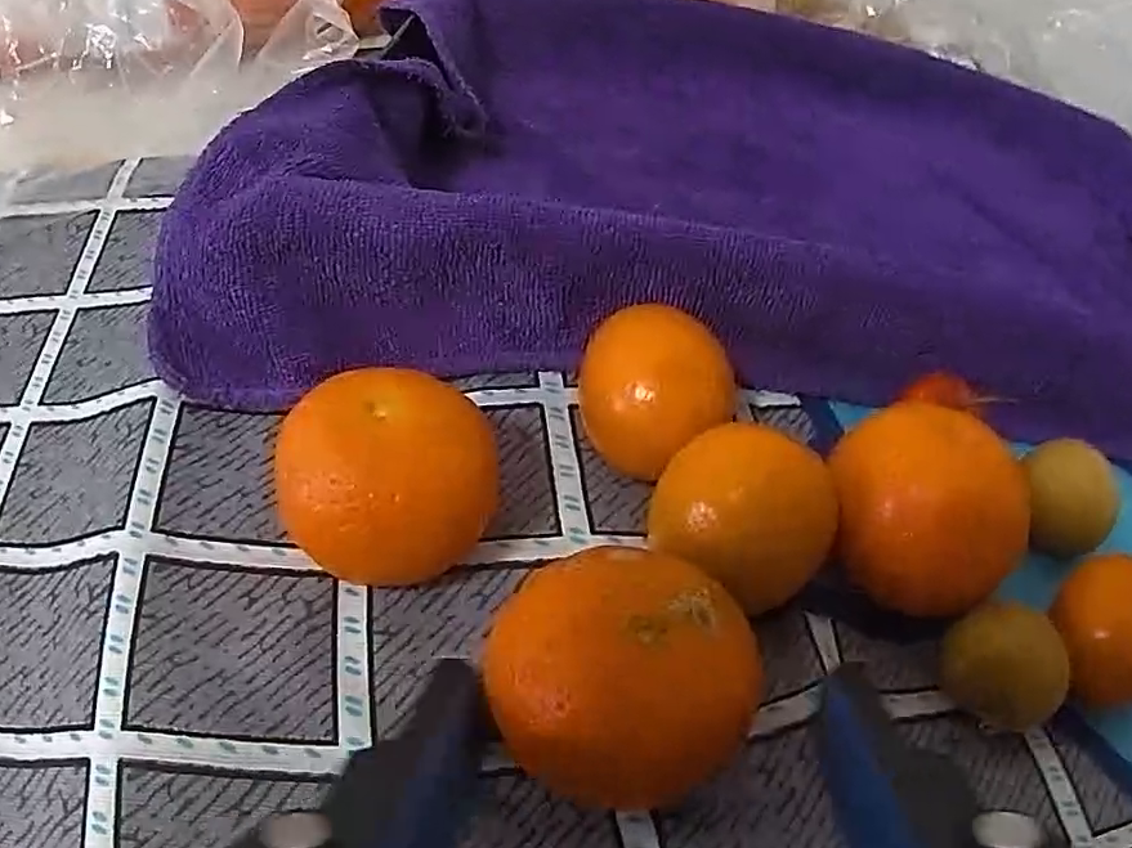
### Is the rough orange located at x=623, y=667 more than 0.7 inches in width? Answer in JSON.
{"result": true}

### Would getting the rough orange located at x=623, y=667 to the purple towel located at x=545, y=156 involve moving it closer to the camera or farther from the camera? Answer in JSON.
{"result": "farther"}

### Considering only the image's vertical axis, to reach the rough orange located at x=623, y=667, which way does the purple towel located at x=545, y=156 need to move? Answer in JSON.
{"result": "down"}

